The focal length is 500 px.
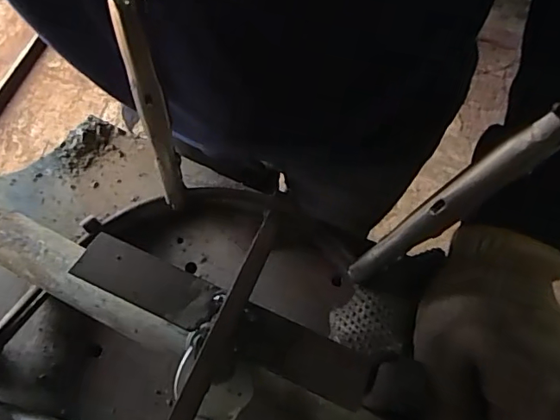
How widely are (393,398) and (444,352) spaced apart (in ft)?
0.12

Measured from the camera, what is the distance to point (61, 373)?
301 millimetres

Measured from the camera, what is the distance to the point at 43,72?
130.4cm

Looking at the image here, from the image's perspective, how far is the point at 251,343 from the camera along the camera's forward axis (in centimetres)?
22.9

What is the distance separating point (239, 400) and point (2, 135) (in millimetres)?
1235

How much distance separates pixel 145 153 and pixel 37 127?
1059 millimetres

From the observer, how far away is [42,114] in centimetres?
126.5

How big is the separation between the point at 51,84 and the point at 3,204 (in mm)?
1112

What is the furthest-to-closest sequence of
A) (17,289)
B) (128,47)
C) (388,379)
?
1. (17,289)
2. (388,379)
3. (128,47)

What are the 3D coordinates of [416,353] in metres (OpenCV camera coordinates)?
(0.072, 0.078, 0.281)

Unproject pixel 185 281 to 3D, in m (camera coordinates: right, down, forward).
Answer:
(-0.046, 0.034, 0.234)

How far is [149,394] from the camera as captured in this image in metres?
0.30

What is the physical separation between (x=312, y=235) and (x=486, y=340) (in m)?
0.13

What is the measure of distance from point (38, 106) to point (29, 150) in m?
0.13

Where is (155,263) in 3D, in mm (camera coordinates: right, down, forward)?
(-61, 26, 237)

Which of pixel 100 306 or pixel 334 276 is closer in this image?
pixel 100 306

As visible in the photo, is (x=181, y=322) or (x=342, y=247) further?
(x=342, y=247)

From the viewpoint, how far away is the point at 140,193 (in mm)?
342

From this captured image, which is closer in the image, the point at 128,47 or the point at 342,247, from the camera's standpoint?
the point at 128,47

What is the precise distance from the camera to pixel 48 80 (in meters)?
1.30

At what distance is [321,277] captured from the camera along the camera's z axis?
340mm

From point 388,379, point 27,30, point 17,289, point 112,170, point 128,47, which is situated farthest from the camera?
point 27,30

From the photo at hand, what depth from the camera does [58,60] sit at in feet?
4.35
